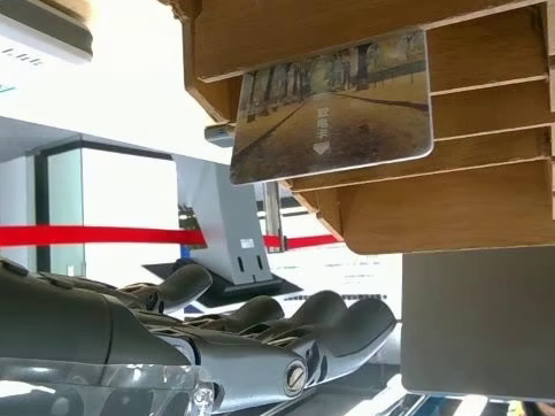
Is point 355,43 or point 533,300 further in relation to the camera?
point 533,300

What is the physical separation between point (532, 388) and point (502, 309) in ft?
0.15

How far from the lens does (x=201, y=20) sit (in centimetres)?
15.4

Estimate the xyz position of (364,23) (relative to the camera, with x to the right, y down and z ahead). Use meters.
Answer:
(0.023, -0.049, 0.130)

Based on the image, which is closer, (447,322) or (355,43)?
(355,43)

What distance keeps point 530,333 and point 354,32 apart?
24.0 cm

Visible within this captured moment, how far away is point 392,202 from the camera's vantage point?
24.9cm

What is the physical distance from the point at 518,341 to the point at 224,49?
250 millimetres

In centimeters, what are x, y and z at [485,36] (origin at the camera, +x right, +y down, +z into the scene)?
(6.2, -5.1, 14.7)

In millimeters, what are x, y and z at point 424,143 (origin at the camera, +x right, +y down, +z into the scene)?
(33, -15, 112)

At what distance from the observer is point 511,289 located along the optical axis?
1.007 feet

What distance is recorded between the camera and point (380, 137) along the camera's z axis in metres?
0.12

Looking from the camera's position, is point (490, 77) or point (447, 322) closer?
point (490, 77)

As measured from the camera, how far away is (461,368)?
306 millimetres

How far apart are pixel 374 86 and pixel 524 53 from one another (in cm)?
5.0

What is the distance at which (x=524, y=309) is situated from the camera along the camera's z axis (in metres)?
0.30

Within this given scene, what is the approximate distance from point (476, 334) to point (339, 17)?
24.1cm

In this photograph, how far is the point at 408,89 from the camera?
0.12 m

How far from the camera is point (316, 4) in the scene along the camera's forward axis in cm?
13.7

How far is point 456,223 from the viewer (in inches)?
9.24
